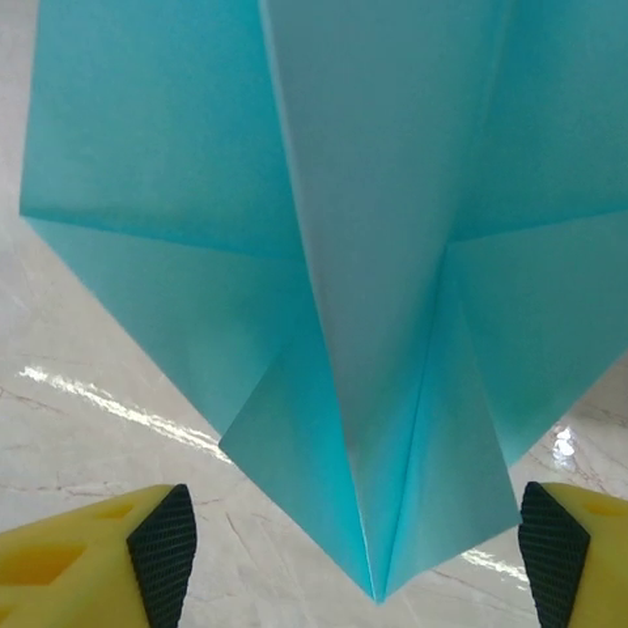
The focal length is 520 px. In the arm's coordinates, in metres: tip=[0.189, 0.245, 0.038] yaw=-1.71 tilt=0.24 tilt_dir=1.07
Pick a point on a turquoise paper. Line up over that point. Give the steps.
Turquoise paper: pixel (480, 147)
Spot straight below the gripper: (384, 421)
Error right in the image ≈ 0.018 m
Error up in the image ≈ 0.061 m
Image right, in the arm's axes = (cos(yaw), sin(yaw)) = (cos(-1.71), sin(-1.71)) = (-0.139, -0.990)
Image up, in the arm's axes = (-sin(yaw), cos(yaw)) = (0.990, -0.139)
Move = error right × image right + error up × image up = 0.018 × (-0.139, -0.990) + 0.061 × (0.990, -0.139) = (0.058, -0.026) m
Target = tip + move = (0.189, 0.245) + (0.058, -0.026) = (0.247, 0.219) m
Distance to move = √(0.058² + (-0.026)²) = 0.064 m
Lined up before moving (within 0.02 m)? 0.064 ≥ 0.02, so no
